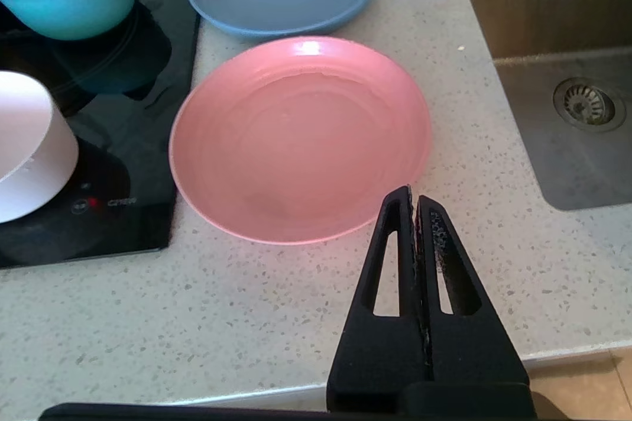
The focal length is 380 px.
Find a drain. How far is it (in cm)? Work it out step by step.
Position in the image: (593, 111)
Edge pixels: (555, 89), (622, 122)
Size in the image = √((622 − 555)² + (122 − 89)²) = 75 px
True size ≈ 11.6 cm
Depth = focal length × true size / size in the image = 380 × 11.6 / 75 = 58.8 cm
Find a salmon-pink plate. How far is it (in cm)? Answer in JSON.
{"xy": [302, 138], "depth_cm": 33.8}
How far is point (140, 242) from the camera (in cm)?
29.3
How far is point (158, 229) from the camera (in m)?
0.30
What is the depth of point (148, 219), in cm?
30.4
